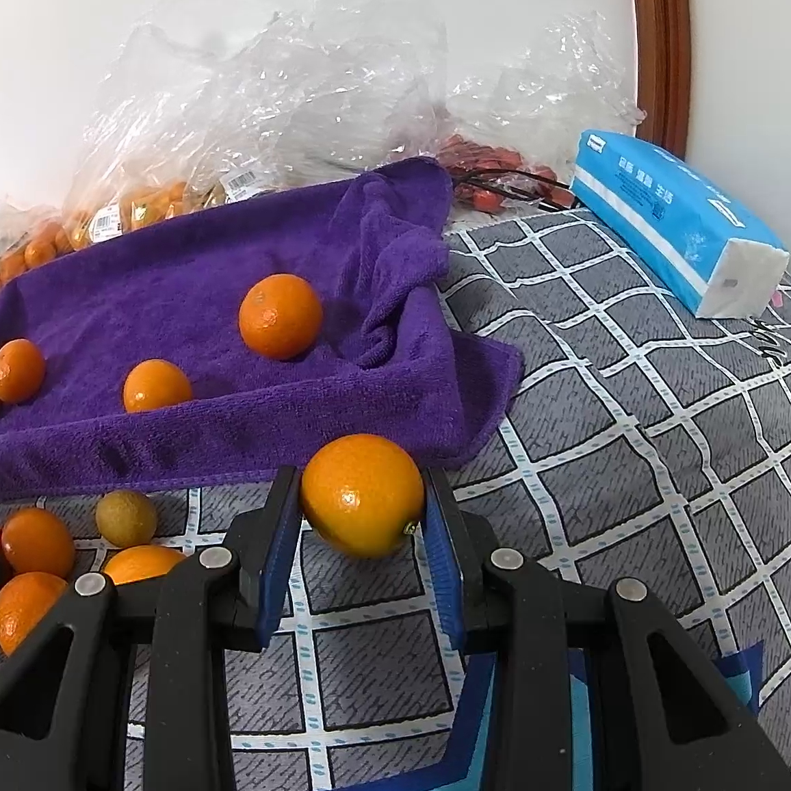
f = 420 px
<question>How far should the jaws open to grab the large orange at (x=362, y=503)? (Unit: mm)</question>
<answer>Best guess: 32 mm.</answer>
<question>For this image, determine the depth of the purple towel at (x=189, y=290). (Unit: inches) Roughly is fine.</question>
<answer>Close to 10 in.</answer>
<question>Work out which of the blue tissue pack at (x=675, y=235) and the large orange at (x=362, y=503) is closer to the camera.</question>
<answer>The large orange.</answer>
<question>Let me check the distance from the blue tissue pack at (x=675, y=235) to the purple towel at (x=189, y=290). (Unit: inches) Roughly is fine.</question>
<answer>Somewhere around 12 in.</answer>
